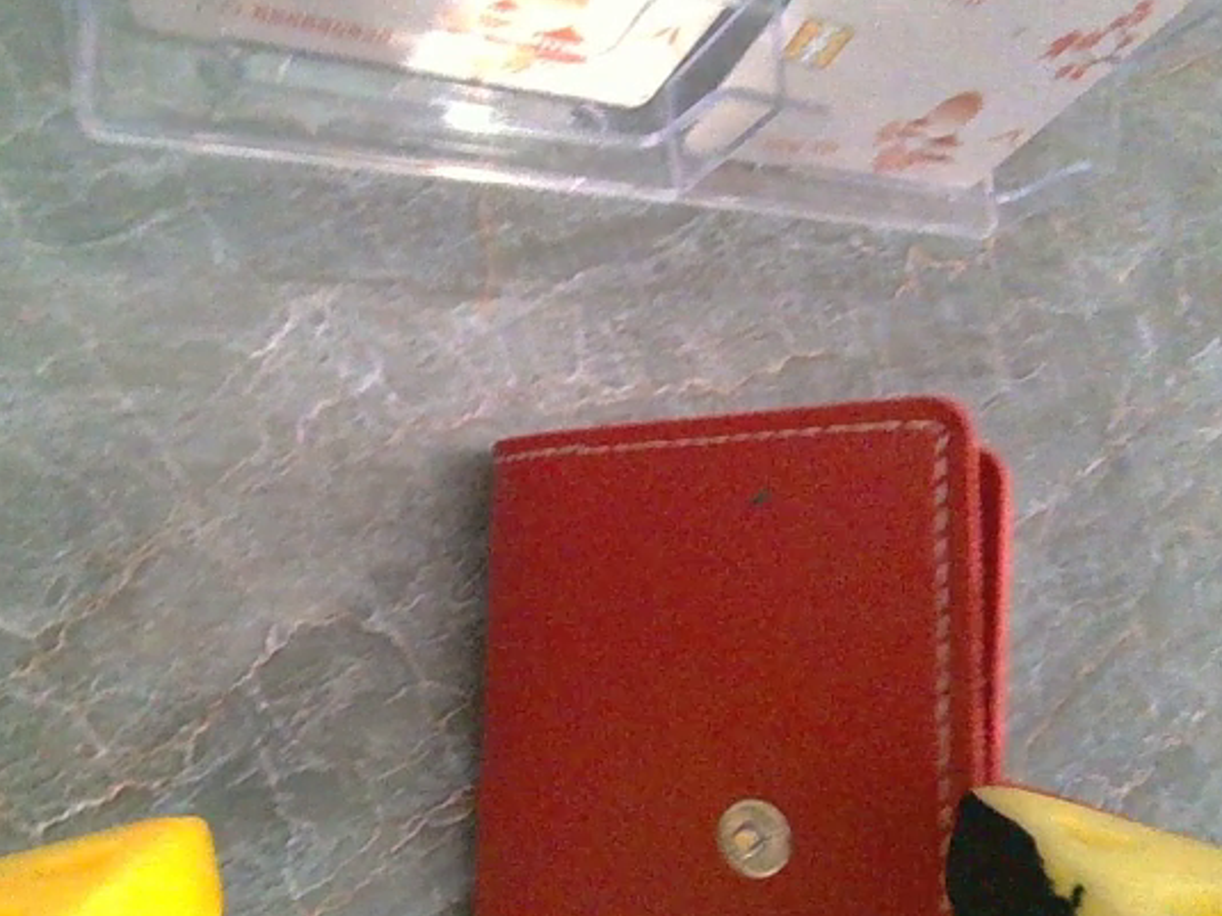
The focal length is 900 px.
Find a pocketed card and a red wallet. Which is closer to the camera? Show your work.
Pocketed card: pixel (597, 28), depth ≈ 14.1 cm
Red wallet: pixel (750, 606), depth ≈ 11.4 cm
Compare the depths: 11.4 < 14.1
Closer: red wallet
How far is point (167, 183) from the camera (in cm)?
12.5
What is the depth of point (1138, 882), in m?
0.069
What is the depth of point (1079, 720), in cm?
23.3
